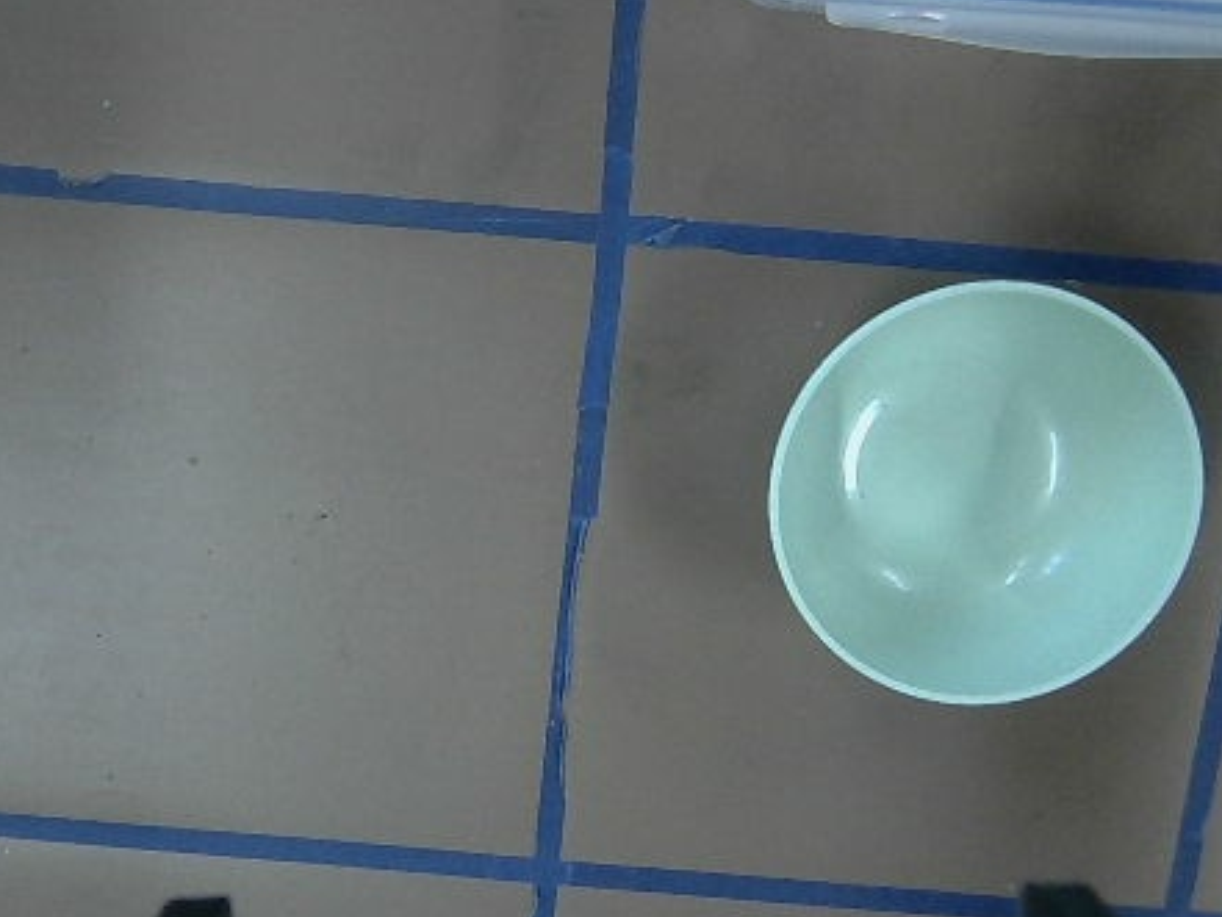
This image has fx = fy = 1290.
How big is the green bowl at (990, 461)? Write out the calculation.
Actual size ≈ 13.4 cm
Edge pixels: (771, 493), (1201, 493)
Size in pixels = 1201 − 771 = 430 px
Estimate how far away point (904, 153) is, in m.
0.440
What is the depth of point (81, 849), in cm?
49.1
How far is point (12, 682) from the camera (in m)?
0.479
